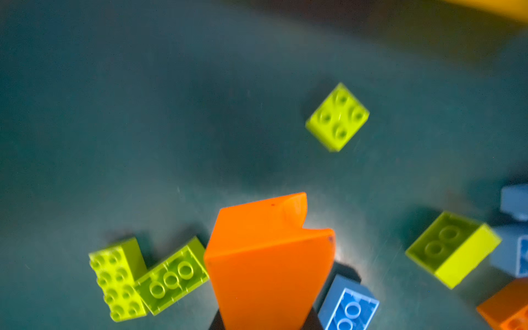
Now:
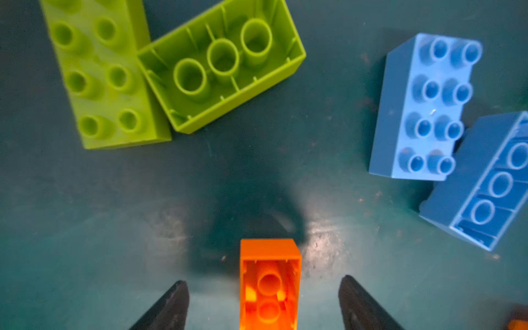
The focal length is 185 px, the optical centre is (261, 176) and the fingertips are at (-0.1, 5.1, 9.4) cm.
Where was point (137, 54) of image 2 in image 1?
[133, 285]
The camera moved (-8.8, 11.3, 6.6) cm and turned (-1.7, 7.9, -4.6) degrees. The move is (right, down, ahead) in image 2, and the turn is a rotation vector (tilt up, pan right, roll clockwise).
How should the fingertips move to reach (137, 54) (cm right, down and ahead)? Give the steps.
Match in image 1: (133, 285)
Lens distortion: small, but non-square pixels can throw off triangulation
Depth by eye ≈ 7.6 cm
Right of the camera ≈ -5.1 cm
Down from the camera ≈ -4.7 cm
From the fingertips = (right, down, depth) - fingertips = (-5.1, -4.7, 7.6) - (-0.1, 5.1, 9.4) = (-5.0, -9.8, -1.8) cm
Between the fingers? no
